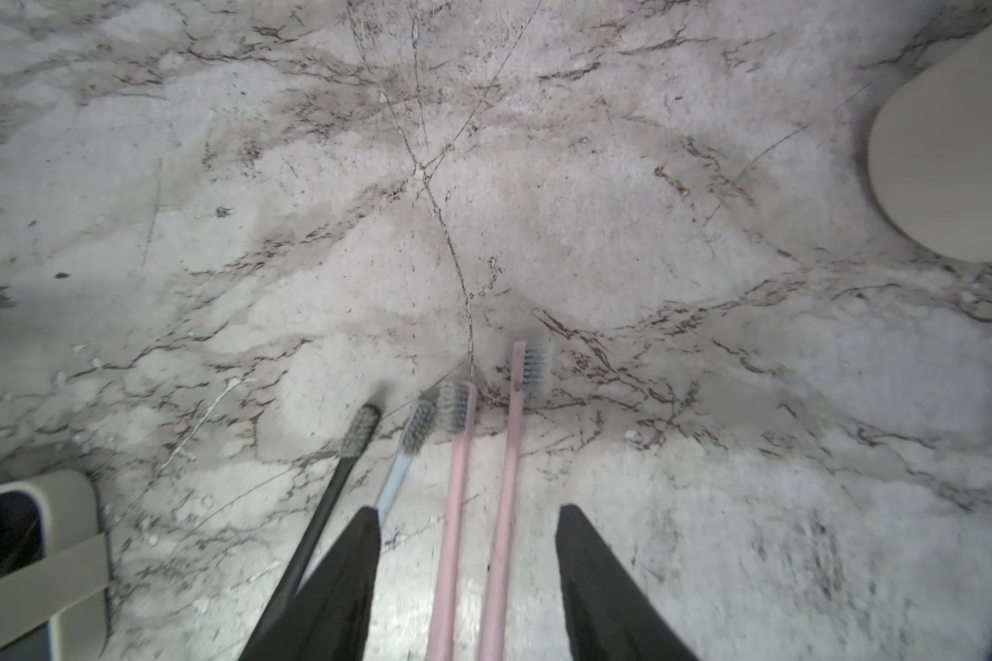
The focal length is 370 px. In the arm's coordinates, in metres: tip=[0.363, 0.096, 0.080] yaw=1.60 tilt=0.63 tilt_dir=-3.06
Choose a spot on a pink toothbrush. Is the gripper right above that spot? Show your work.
Pink toothbrush: at (455, 395)
Spot straight below the gripper: (477, 470)
Gap right in the picture: about -0.010 m
Gap up in the picture: about 0.030 m
Picture right, in the arm's axes = (cos(yaw), sin(yaw)) = (cos(1.60), sin(1.60)) = (-0.029, 1.000)
Picture up, in the arm's axes = (-sin(yaw), cos(yaw)) = (-1.000, -0.029)
Move = gap right * picture right + gap up * picture up = -0.010 * (-0.029, 1.000) + 0.030 * (-1.000, -0.029) = (-0.030, -0.011) m
Goal = tip + move = (0.363, 0.096) + (-0.030, -0.011) = (0.333, 0.085) m
Distance to move = sqrt((-0.030)^2 + (-0.011)^2) = 0.032 m
Lined up (within 0.02 m)? 0.032 >= 0.02, so no
